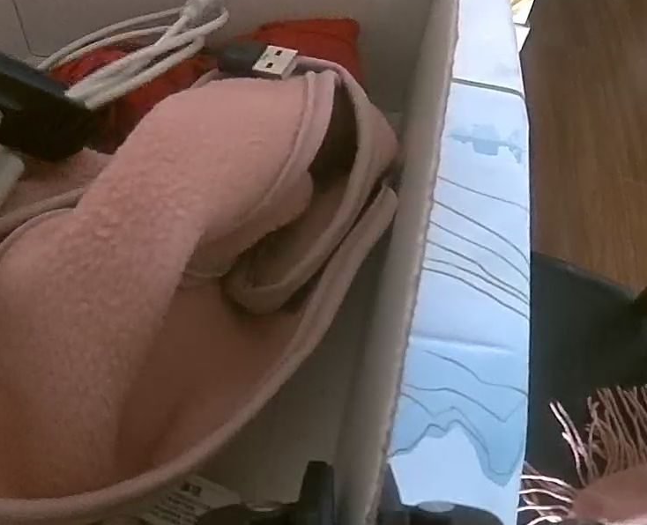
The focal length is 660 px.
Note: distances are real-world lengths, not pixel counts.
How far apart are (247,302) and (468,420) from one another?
101 mm

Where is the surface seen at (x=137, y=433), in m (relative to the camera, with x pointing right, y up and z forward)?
(-0.046, -0.042, 0.154)

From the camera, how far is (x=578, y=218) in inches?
48.42

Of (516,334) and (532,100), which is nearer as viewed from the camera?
(516,334)

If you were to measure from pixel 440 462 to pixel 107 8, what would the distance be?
0.245m

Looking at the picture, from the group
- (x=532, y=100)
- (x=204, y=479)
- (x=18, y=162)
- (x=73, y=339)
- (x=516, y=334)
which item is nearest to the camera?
(x=73, y=339)

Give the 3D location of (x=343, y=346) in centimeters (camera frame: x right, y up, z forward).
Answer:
(0.7, -3.0, 23.7)

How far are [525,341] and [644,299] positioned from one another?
0.465 meters

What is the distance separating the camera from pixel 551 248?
46.55 inches

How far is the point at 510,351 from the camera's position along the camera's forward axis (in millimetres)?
253

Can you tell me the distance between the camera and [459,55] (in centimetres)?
34.0

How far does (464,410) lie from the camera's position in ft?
0.785

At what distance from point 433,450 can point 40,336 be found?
148 mm

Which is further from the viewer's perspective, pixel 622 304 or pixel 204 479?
pixel 622 304

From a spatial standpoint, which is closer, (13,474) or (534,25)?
(13,474)

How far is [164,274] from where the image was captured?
149 mm

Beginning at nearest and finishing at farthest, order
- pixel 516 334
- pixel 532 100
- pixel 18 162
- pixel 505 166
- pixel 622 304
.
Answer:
pixel 18 162
pixel 516 334
pixel 505 166
pixel 622 304
pixel 532 100

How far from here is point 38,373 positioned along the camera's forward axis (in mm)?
139

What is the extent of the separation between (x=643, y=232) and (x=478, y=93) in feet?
3.501

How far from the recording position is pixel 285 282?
19.1cm

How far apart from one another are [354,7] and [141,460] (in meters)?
0.194

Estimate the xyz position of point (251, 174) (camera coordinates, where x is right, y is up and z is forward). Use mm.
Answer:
(-19, 23, 171)

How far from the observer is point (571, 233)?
120.8 centimetres
